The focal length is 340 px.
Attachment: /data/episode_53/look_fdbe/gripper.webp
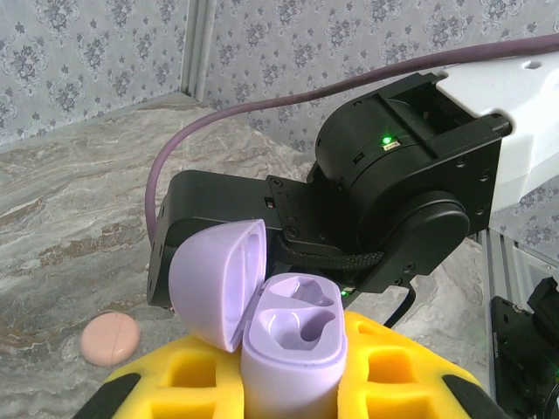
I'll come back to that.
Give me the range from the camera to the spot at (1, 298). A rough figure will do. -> 33cm
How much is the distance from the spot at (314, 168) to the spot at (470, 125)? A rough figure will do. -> 9cm
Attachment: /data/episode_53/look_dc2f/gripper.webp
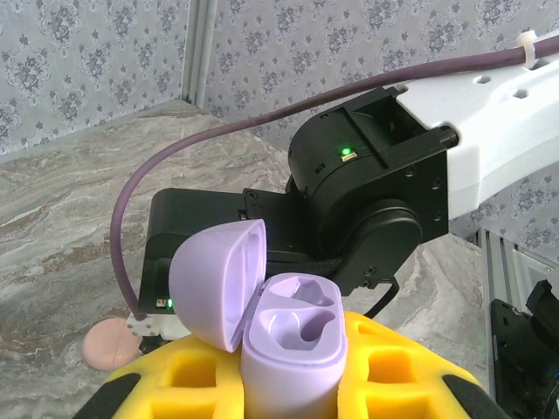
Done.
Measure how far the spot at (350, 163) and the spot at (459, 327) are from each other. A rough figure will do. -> 43cm
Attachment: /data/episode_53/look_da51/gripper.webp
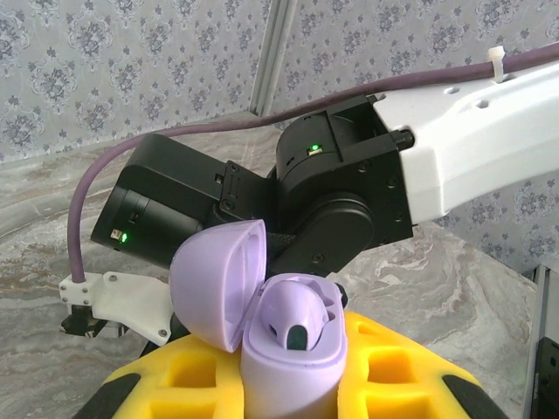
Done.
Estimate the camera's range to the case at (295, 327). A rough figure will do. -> 6cm
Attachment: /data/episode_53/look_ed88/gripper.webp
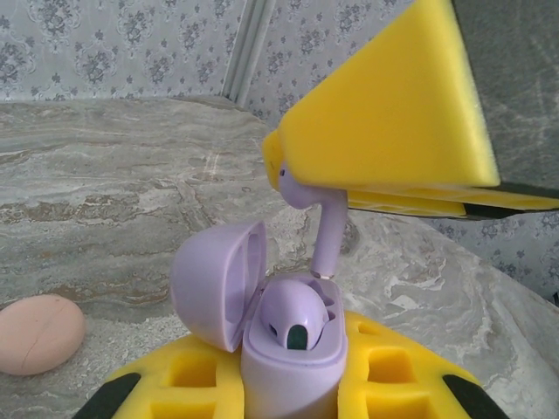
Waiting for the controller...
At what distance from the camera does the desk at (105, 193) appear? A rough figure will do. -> 34cm
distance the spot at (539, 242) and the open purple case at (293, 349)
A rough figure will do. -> 65cm
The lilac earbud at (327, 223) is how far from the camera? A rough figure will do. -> 8cm
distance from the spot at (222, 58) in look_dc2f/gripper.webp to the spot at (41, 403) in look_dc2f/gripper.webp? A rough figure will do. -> 72cm
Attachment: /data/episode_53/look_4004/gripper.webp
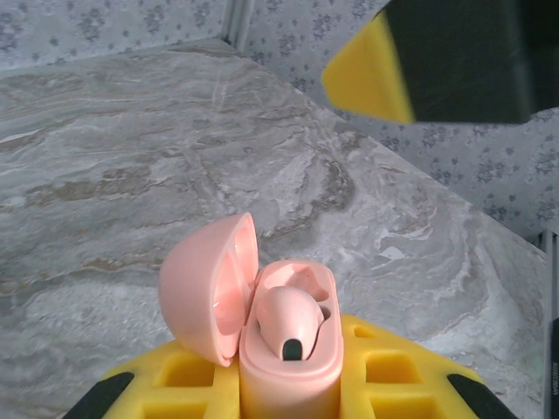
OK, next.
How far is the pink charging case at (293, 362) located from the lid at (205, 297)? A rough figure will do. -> 2cm
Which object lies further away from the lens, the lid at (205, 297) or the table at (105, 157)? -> the table
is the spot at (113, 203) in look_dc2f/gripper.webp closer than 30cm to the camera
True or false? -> false
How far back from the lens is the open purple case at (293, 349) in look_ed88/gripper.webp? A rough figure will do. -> 6cm
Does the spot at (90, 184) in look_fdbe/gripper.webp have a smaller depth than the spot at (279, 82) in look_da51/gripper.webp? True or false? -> true
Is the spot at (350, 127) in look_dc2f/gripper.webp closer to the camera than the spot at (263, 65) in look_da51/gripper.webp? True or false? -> true
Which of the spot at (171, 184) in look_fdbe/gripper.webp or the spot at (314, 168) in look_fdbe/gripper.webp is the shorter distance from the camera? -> the spot at (171, 184) in look_fdbe/gripper.webp
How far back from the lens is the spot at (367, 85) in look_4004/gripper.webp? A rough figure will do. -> 12cm
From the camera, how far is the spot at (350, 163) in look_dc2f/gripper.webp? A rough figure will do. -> 16cm
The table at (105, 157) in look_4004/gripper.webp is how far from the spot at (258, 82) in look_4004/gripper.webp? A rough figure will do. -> 33cm
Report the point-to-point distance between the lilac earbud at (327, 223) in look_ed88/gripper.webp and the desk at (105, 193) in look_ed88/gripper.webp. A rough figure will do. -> 33cm
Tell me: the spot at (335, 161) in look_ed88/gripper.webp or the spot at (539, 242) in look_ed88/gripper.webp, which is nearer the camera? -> the spot at (335, 161) in look_ed88/gripper.webp
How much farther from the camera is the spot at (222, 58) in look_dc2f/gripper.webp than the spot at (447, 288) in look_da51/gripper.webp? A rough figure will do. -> 25cm
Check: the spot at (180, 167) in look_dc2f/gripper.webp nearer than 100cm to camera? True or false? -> true
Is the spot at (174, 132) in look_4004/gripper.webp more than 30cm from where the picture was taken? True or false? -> true
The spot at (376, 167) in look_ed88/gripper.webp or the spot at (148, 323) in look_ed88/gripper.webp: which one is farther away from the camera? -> the spot at (148, 323) in look_ed88/gripper.webp
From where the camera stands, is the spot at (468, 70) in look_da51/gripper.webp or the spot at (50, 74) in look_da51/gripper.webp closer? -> the spot at (468, 70) in look_da51/gripper.webp
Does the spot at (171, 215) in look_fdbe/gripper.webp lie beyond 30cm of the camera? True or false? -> false
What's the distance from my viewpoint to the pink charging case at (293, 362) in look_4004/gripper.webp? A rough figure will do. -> 6cm
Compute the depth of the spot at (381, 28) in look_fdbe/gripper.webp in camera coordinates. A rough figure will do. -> 62cm
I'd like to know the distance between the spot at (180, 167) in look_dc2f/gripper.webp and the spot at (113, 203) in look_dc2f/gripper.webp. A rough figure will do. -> 14cm
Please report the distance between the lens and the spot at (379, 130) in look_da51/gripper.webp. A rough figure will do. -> 18cm
